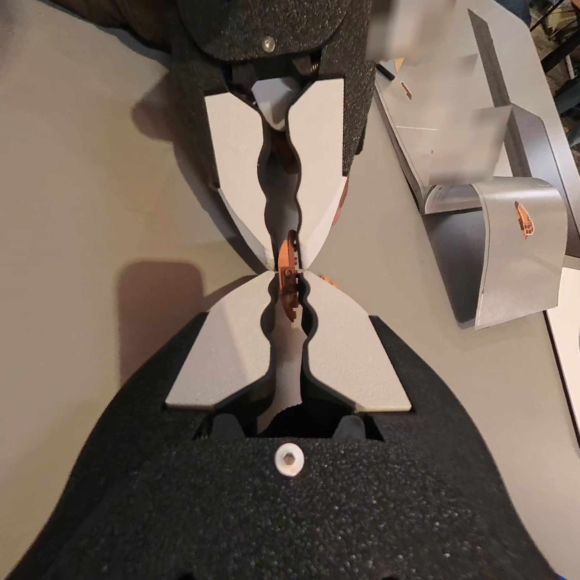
Q: Estimate depth: the point at (x=113, y=0). Measure in centimetres. Leave out the unit.
A: 16.7
Q: Tell me if the point at (x=285, y=208) is nearer to the camera than 48 centimetres.
A: yes
Q: depth of the point at (x=350, y=246)
Measure in centimetres. Leave out the unit.
A: 21.1
Q: Estimate the camera's range to the point at (x=17, y=173). Measure in centimetres. Leave out the unit.
A: 14.0
